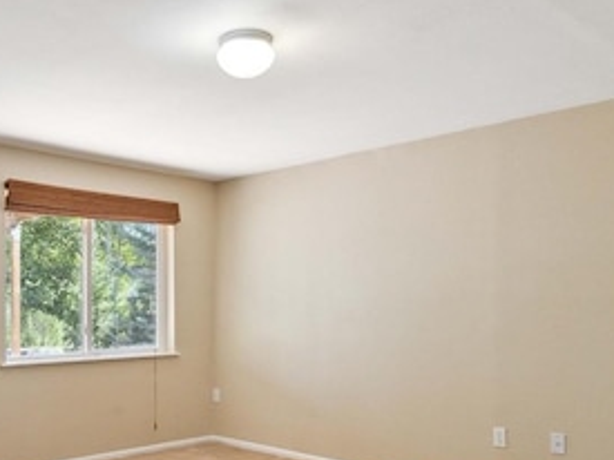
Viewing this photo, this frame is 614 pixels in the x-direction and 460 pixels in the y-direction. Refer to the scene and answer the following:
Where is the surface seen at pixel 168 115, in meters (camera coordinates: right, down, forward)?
(-0.86, -0.69, 4.12)

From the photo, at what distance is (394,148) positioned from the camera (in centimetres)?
511

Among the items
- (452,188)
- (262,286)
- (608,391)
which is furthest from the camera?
(262,286)

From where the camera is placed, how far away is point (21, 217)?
4778 mm

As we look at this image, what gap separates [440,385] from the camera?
4682mm

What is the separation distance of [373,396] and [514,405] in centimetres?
99

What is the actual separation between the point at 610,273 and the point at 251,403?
116 inches

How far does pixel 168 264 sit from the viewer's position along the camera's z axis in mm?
5810

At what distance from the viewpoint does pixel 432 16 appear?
3002 millimetres

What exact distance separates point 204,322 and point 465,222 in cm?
250

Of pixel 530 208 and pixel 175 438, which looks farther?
pixel 175 438

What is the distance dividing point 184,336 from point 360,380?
5.49 ft

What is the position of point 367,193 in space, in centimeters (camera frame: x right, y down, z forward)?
(41, -25, 521)

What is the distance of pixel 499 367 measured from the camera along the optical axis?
4.48 meters

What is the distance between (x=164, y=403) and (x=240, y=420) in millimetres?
711

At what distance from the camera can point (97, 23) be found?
2.81 m

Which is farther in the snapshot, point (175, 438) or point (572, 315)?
point (175, 438)

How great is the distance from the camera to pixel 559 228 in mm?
4366

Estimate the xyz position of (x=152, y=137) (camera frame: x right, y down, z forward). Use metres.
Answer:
(-1.08, -0.63, 4.62)

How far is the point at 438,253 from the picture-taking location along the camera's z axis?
4.81m

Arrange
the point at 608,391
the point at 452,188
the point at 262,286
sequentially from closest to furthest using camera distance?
the point at 608,391, the point at 452,188, the point at 262,286

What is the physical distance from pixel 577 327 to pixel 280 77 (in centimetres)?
228

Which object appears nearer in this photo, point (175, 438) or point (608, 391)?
point (608, 391)
